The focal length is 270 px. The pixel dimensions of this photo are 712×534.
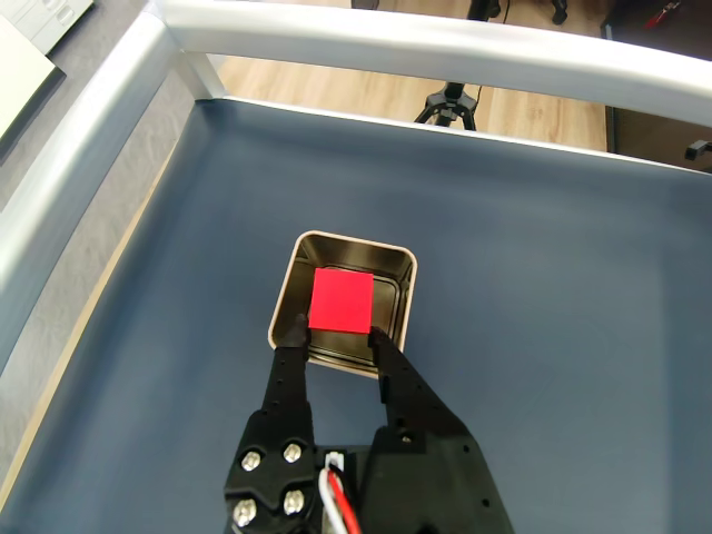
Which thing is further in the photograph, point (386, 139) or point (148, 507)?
point (386, 139)

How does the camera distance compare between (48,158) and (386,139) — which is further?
(386,139)

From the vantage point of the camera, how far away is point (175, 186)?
258 millimetres

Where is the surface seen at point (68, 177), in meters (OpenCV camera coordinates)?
(-0.182, -0.058, 0.176)

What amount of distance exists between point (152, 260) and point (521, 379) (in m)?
0.304

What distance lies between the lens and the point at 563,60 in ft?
0.564

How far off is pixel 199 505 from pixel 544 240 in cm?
31.7

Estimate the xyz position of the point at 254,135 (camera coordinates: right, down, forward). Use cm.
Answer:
(-9.2, -13.0, 26.9)

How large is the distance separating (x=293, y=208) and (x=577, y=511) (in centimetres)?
29.2

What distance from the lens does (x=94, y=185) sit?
195 mm

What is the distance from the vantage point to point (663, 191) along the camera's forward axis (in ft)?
0.735

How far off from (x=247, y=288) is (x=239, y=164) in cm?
12.3

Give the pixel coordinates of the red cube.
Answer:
(339, 302)

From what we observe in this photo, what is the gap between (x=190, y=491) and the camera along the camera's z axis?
0.612 ft

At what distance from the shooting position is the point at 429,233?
0.743 feet

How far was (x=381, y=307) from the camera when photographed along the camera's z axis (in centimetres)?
18.9

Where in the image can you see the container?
(287, 290)

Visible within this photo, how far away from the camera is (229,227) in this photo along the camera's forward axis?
24.1 centimetres
